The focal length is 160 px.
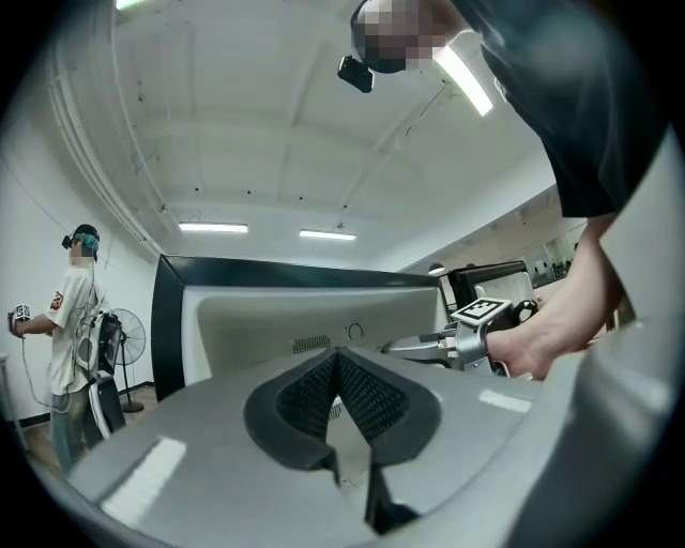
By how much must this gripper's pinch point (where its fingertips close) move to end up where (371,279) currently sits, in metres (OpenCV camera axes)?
(0.027, -0.044, 0.077)

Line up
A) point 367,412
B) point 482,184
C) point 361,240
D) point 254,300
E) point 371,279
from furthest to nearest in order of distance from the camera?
point 361,240
point 482,184
point 371,279
point 254,300
point 367,412

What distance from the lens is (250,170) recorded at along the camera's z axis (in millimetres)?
2586

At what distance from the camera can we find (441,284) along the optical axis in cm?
30.4

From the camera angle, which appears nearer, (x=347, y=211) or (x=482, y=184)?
(x=482, y=184)

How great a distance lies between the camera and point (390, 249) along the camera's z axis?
472.8 centimetres

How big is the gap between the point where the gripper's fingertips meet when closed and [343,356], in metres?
0.014

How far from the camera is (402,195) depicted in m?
3.745

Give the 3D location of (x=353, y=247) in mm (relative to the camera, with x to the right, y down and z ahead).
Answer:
(401, -830, 5431)

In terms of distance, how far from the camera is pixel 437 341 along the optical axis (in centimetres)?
18.3

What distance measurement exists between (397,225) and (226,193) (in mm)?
4424

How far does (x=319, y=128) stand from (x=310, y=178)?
3.515ft

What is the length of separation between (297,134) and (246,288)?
3149 mm

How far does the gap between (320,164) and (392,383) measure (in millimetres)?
3523

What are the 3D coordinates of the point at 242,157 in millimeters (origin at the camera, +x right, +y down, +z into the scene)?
(-1795, -2068, 2282)

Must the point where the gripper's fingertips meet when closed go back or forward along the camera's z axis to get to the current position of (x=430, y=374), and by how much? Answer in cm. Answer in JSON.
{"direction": "back", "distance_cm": 4.5}

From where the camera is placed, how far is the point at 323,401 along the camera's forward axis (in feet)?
0.288

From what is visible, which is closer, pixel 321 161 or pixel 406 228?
pixel 321 161

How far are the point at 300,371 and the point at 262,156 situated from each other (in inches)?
135.70

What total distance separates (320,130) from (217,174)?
2.138 metres

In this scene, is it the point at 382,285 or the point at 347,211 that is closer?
the point at 382,285

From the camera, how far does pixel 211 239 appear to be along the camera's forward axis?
3.633 meters

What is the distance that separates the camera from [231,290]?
0.103 meters

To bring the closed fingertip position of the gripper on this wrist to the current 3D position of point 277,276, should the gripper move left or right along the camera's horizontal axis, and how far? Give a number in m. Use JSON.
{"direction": "left", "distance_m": 0.060}

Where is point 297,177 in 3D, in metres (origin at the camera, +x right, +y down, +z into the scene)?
(-0.927, -1.966, 2.992)

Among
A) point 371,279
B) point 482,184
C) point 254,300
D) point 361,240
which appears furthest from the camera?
point 361,240

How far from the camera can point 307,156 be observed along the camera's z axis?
2601 mm
